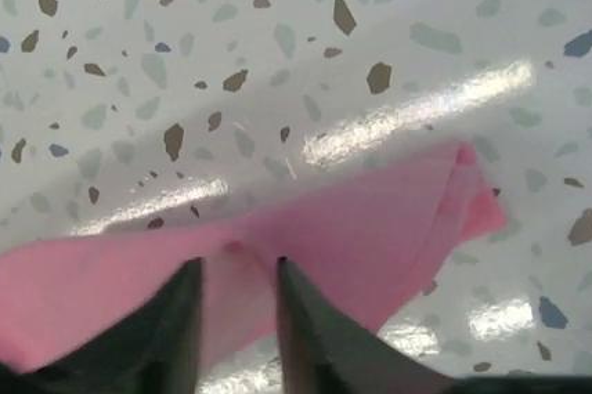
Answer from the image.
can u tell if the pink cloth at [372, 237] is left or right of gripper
right

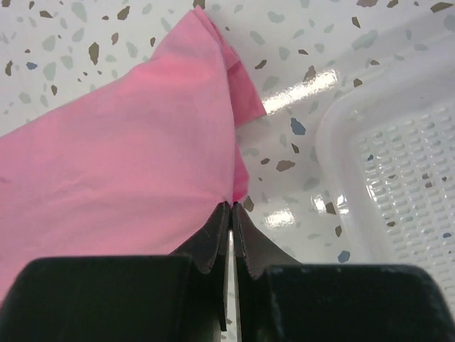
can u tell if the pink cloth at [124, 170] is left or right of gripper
left

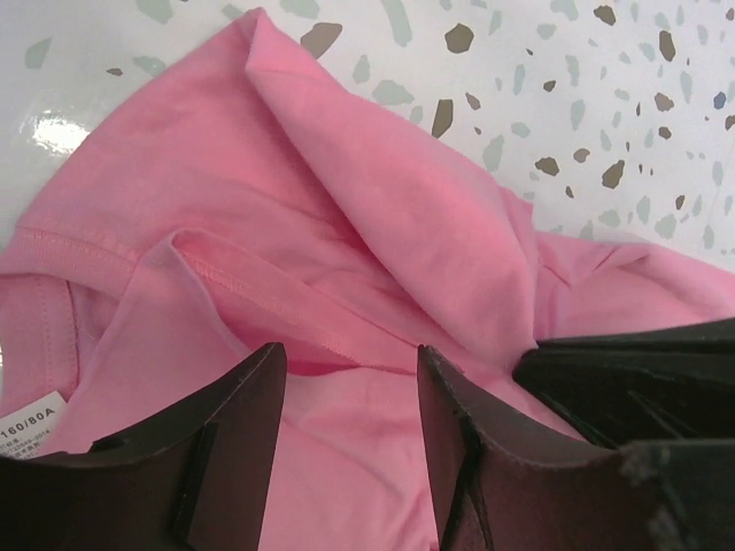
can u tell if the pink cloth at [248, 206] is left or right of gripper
left

